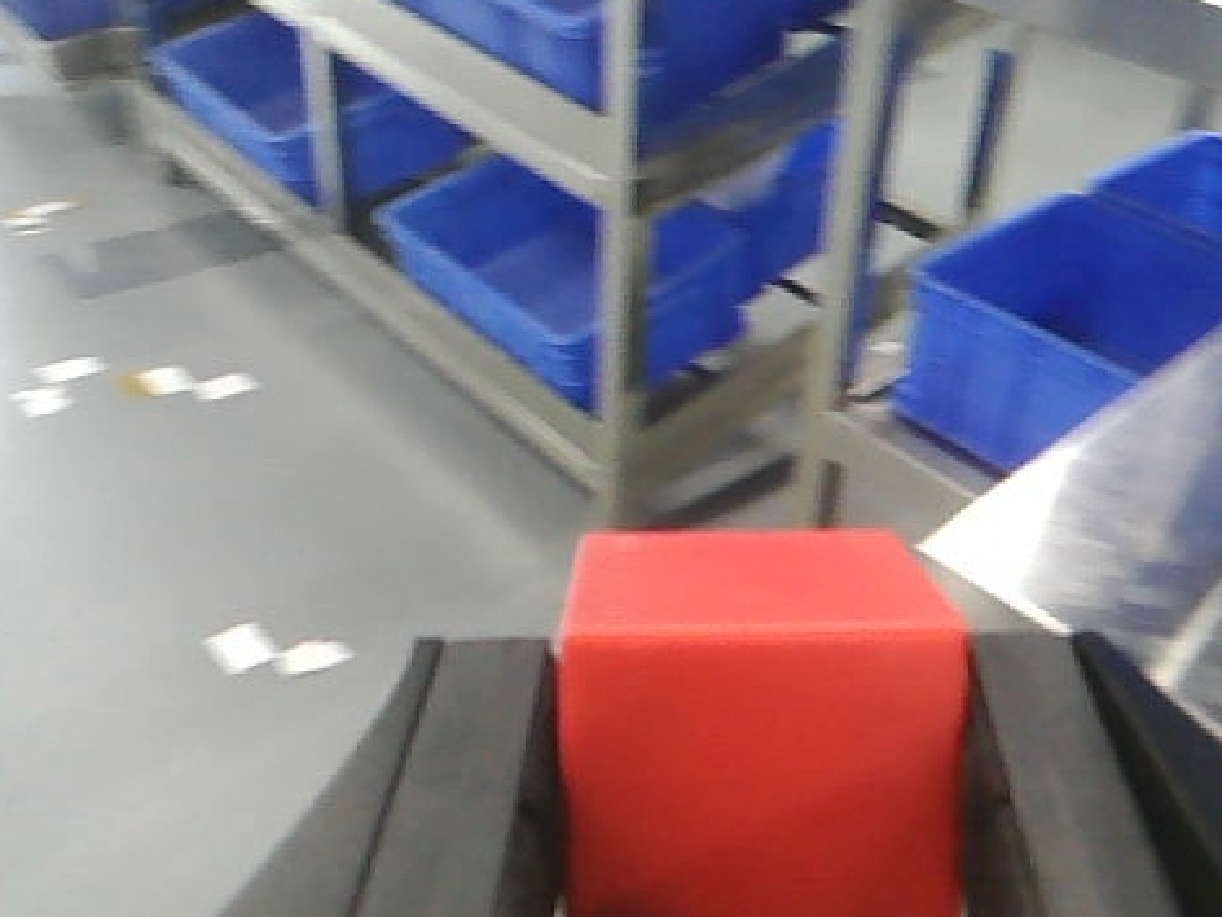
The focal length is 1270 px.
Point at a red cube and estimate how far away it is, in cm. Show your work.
Position in the image: (765, 687)
Opposite edges: (566, 776), (959, 770)
Apparent size = sqrt((959 - 566)**2 + (776 - 770)**2) = 393 px
Real size ~ 3.2 cm
Distance = focal length * real size / apparent size = 1270 * 3.2 / 393 = 10.3 cm
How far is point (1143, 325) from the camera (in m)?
1.431
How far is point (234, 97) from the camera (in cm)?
218.2
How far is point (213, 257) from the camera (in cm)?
213.6
